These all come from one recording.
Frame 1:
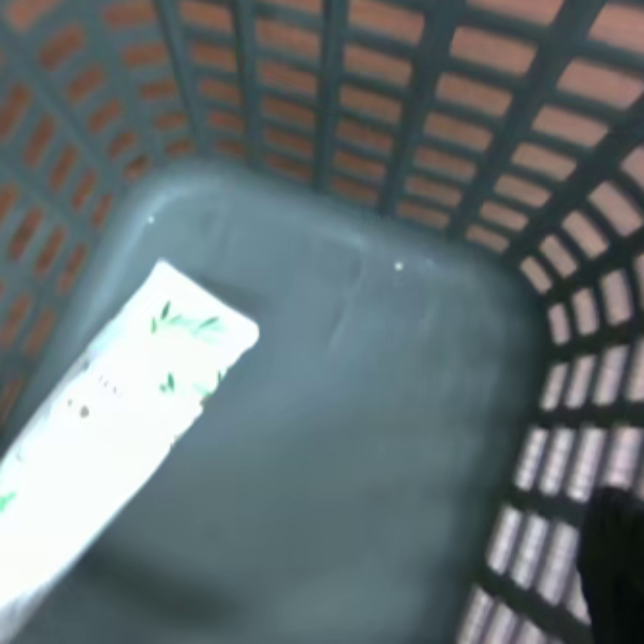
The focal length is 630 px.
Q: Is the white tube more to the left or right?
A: Left
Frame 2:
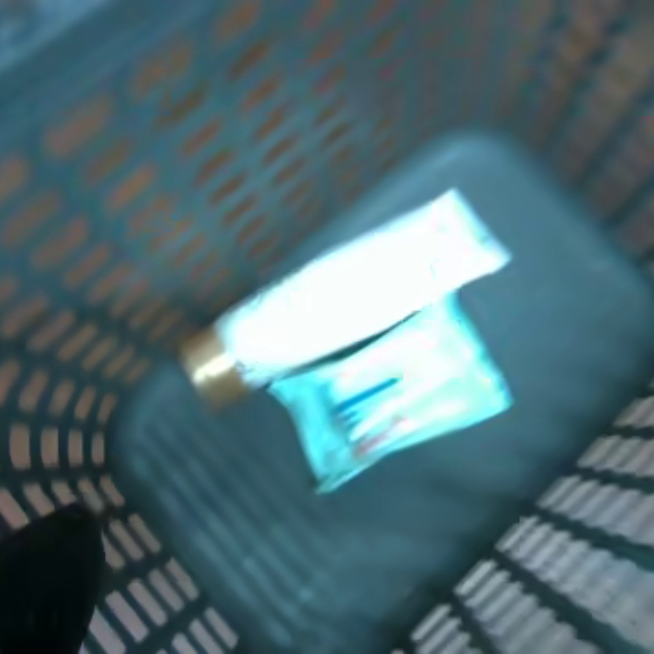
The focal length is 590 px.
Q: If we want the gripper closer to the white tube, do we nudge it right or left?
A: Right
